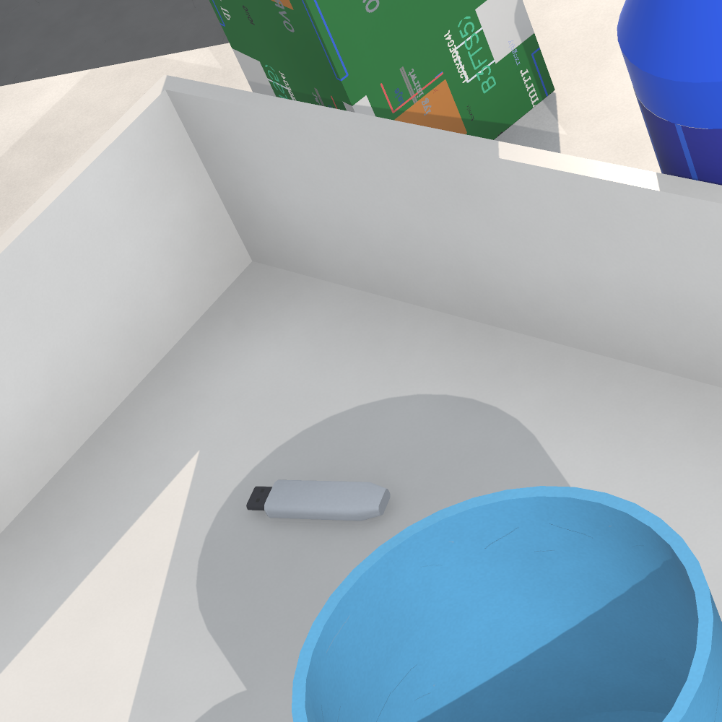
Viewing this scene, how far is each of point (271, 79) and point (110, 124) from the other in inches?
4.45

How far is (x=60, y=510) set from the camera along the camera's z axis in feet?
2.141

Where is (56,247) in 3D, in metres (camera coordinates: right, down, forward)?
(-0.091, -0.034, 0.646)

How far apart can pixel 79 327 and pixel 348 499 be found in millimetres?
110

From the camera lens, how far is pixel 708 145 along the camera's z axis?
0.540 m

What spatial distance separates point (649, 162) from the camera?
68.0cm

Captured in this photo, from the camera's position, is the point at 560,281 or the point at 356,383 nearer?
the point at 560,281

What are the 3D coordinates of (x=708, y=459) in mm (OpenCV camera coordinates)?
(92, 26, 575)

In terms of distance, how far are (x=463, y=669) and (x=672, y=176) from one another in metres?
0.138

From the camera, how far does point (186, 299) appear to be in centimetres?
69.1

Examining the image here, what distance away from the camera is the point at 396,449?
2.036 feet

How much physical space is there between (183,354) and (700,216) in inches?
8.02

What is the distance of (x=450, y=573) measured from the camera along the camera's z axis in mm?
486

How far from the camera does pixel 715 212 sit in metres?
0.539

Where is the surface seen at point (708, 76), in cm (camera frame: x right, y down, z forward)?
(8.4, -6.9, 52.5)

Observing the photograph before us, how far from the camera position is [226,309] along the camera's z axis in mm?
696

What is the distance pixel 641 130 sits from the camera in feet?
2.273

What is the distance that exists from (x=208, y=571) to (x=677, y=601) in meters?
0.181

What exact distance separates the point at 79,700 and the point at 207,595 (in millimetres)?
46
